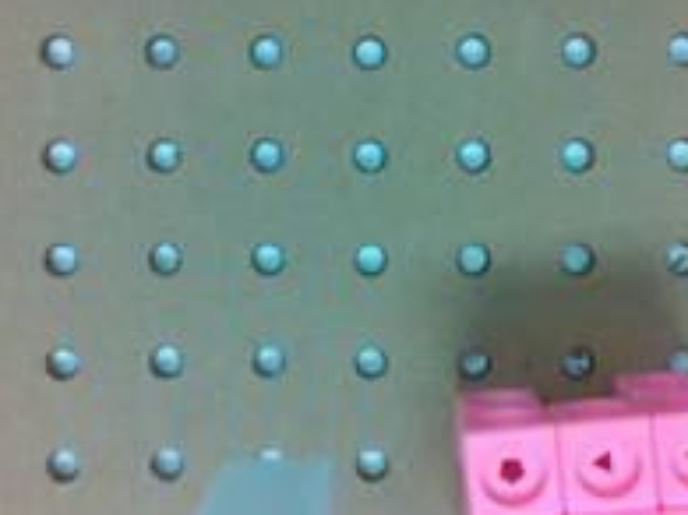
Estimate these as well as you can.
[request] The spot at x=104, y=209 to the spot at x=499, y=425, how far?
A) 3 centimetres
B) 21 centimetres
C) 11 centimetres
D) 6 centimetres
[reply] C
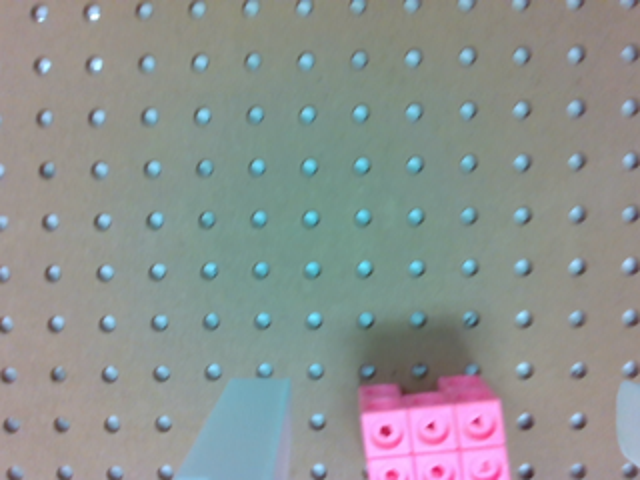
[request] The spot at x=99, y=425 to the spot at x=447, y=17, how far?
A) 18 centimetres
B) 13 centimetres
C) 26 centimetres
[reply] C
